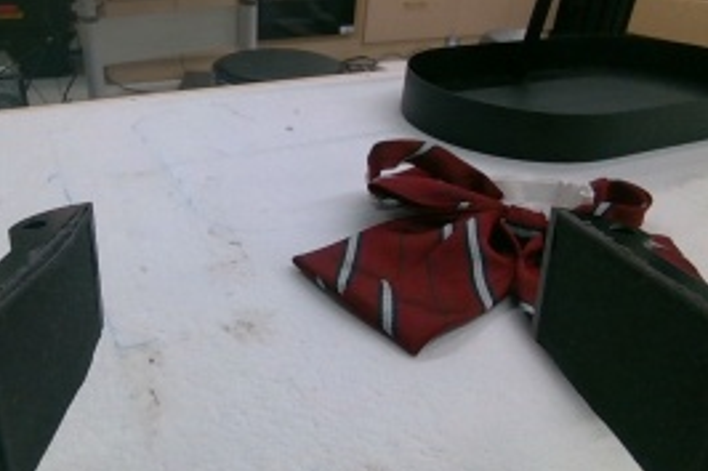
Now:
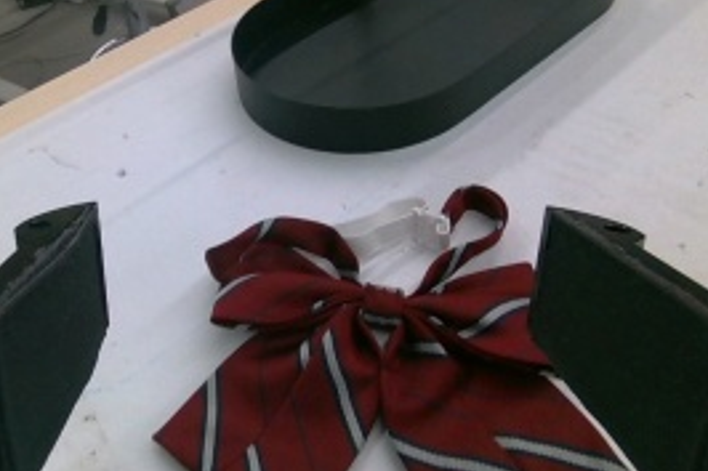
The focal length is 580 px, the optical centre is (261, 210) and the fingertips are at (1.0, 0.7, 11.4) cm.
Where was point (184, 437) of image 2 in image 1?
[323, 263]
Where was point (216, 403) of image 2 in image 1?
[356, 250]
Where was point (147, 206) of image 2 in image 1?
[308, 148]
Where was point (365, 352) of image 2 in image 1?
[503, 247]
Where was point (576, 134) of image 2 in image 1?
out of view
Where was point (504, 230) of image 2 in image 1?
[647, 210]
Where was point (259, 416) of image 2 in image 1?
[395, 265]
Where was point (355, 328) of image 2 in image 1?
[496, 228]
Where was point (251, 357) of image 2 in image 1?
[394, 230]
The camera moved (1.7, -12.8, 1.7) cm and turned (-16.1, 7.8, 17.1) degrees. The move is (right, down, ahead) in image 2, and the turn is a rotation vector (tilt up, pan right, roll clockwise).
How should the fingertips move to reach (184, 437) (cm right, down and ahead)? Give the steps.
Match in image 1: (323, 263)
Lens distortion: small
With the camera's turn undone = (323, 263) rotated by (16.1, -7.8, -17.1) degrees = (233, 92)
Parallax in y = 92 - 437 = -345 px
Pixels from centre = 92 - 210 = -118 px
Depth = (focal length * move down - pixels from centre * move ahead) / parallax = (580 * (-12.8) - (-118) * 1.7) / (-345) = (-7424 - (-200.6)) / (-345) = -7223.4 / (-345) = 20.9 cm
Right of the camera = (x - centre x) * depth / focal length = (184 - 261) * 20.9 / 580 = -2.8 cm
Down from the camera = (y - centre y) * depth / focal length = (437 - 210) * 20.9 / 580 = 8.2 cm
Offset = (right, down, depth) - fingertips = (-2.8, 8.2, 20.9) - (1.0, 0.7, 11.4) = (-3.8, 7.5, 9.5) cm
Is that point where the fingertips would close? no
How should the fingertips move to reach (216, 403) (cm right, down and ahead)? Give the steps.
Match in image 1: (356, 250)
Lens distortion: small
With the camera's turn undone = (356, 250) rotated by (16.1, -7.8, -17.1) degrees = (261, 69)
Parallax in y = 69 - 403 = -334 px
Pixels from centre = 69 - 210 = -141 px
Depth = (focal length * move down - pixels from centre * move ahead) / parallax = (580 * (-12.8) - (-141) * 1.7) / (-334) = (-7424 - (-239.7)) / (-334) = -7184.3 / (-334) = 21.5 cm
Right of the camera = (x - centre x) * depth / focal length = (216 - 261) * 21.5 / 580 = -1.7 cm
Down from the camera = (y - centre y) * depth / focal length = (403 - 210) * 21.5 / 580 = 7.2 cm
Offset = (right, down, depth) - fingertips = (-1.7, 7.2, 21.5) - (1.0, 0.7, 11.4) = (-2.7, 6.5, 10.1) cm
Is that point where the fingertips would close? no
